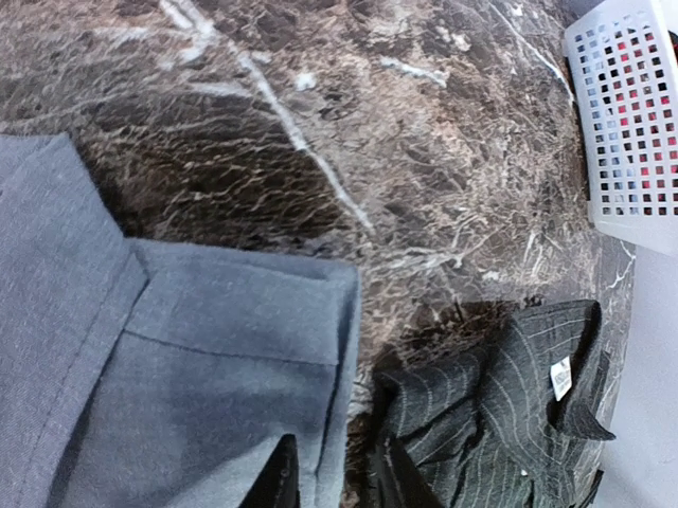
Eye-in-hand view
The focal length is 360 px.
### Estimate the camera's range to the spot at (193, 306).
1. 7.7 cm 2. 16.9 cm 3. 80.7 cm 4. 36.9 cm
1

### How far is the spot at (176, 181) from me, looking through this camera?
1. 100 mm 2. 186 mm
1

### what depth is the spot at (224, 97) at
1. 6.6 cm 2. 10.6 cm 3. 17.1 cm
2

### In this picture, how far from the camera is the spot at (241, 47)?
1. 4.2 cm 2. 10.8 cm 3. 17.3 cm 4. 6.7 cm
2

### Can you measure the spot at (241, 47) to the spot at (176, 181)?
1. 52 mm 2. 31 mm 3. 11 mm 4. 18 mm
1

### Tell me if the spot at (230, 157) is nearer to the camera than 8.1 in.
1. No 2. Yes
2

